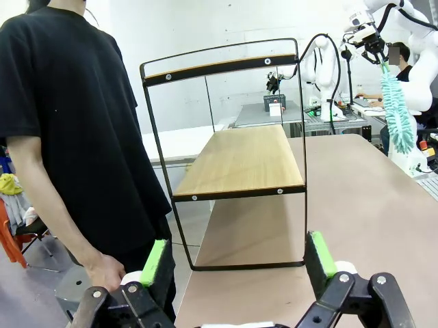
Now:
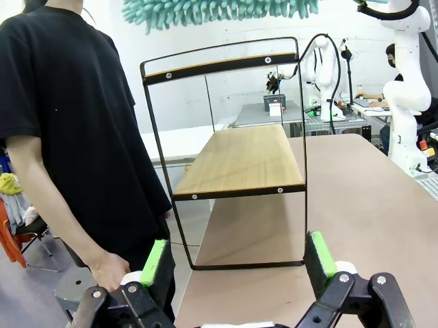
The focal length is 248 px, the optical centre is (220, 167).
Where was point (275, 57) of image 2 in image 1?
[275, 59]
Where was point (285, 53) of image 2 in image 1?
[284, 54]
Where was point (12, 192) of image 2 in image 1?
[13, 192]
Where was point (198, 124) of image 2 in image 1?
[199, 124]
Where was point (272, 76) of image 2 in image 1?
[272, 77]
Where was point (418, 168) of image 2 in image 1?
[418, 168]
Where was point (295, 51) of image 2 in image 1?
[294, 52]
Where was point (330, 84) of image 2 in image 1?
[330, 84]
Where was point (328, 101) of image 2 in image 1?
[328, 101]
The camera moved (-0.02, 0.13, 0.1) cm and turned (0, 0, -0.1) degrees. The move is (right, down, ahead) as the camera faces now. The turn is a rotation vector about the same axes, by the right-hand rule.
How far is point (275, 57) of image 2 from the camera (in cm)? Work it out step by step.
Match in image 1: (275, 59)
Lens distortion: too large to triangulate
Depth ≈ 27.6 cm
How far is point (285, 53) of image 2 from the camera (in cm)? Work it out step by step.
Match in image 1: (284, 54)
Lens distortion: too large to triangulate
Depth ≈ 27.4 cm
